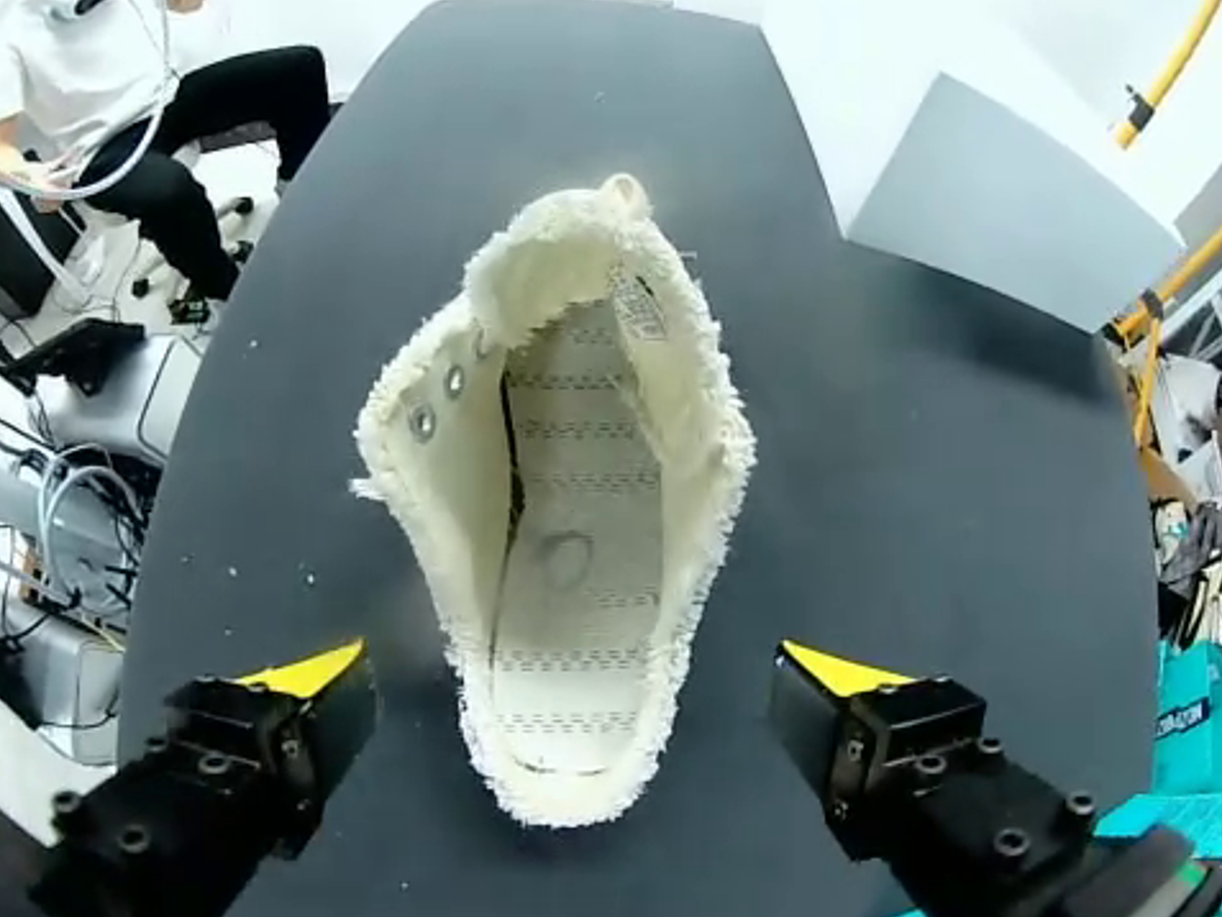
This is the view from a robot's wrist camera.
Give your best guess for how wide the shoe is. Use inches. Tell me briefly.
It measures about 3.8 inches.

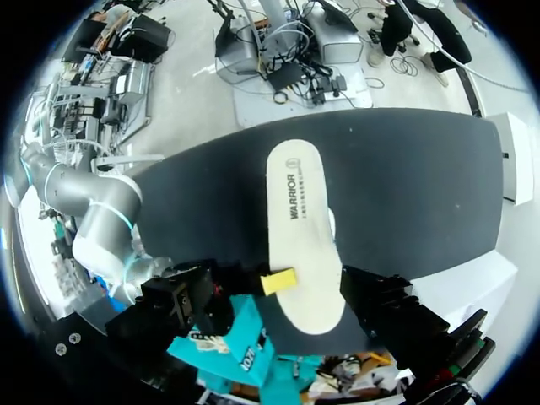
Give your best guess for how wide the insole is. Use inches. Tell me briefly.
It measures about 2.8 inches.

